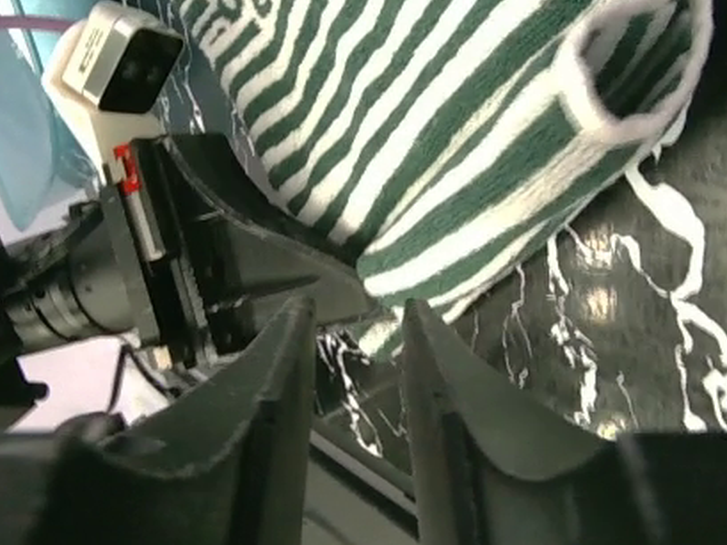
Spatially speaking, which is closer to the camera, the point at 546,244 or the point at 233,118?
the point at 546,244

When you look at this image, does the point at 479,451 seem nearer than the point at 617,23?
Yes

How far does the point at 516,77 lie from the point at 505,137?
0.066 feet

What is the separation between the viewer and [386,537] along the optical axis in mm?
435

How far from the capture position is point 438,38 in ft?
0.73

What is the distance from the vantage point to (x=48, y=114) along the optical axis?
49.8cm

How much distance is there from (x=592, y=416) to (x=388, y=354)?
4.35 inches

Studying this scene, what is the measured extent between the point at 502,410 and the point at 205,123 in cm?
40.0

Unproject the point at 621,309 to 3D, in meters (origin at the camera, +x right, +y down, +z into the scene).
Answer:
(0.085, 0.012, 0.230)

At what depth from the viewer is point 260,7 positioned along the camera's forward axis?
1.004 ft

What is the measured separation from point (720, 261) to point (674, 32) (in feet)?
0.22

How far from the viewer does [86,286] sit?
0.30 metres

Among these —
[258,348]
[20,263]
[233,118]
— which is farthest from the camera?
[233,118]

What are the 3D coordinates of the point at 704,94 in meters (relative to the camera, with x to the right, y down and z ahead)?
(0.091, -0.047, 0.181)

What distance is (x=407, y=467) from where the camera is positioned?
385 millimetres

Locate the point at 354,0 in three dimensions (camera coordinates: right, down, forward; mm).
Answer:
(-3, -100, 250)

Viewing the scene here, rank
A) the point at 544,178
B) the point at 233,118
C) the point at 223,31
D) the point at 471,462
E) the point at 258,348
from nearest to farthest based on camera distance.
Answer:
the point at 471,462
the point at 258,348
the point at 544,178
the point at 223,31
the point at 233,118

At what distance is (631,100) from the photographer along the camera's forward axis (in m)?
0.18

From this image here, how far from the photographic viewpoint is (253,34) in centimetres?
31.7

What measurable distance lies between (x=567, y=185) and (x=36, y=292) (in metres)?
0.24

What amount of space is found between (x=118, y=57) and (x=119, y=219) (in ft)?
0.22

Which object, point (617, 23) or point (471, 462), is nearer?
point (471, 462)

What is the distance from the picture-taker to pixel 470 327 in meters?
0.30
